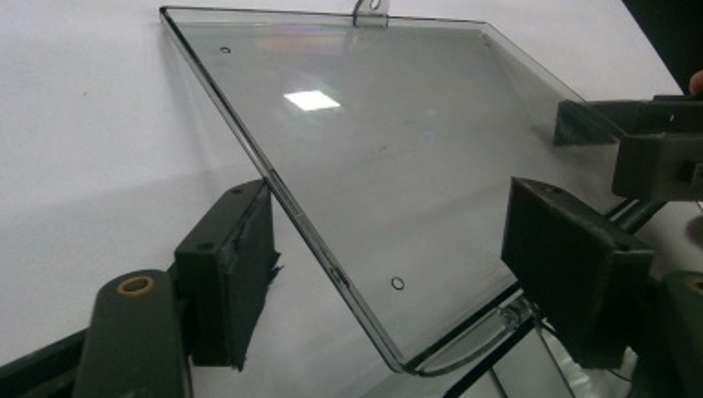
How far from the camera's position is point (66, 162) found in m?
0.097

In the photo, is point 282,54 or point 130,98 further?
point 282,54

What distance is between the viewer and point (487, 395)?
13.2 centimetres

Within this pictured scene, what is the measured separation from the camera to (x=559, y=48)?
0.953 ft

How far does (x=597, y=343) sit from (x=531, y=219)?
0.029m

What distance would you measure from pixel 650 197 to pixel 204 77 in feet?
0.516

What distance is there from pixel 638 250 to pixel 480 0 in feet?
0.785

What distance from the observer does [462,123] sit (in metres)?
0.189

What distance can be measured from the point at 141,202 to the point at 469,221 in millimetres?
119

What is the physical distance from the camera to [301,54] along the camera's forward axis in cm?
15.1

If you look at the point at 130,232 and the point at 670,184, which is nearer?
the point at 130,232

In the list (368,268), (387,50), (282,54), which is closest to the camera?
(368,268)

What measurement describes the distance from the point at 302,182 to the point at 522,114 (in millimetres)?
154

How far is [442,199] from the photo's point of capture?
16.1 cm

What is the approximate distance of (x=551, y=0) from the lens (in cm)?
32.3

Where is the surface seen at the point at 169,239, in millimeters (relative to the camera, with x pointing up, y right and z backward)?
(-10, -47, -102)

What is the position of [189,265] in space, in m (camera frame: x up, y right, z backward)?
(-0.010, -0.026, -0.063)

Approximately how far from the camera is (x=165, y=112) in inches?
4.56

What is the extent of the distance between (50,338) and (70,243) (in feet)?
0.069

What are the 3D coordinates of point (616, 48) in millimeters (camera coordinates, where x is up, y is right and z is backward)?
(134, 236, -354)

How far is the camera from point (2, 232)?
0.085 m

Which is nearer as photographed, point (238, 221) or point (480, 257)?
point (238, 221)

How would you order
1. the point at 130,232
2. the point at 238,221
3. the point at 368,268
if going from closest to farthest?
the point at 238,221 < the point at 130,232 < the point at 368,268
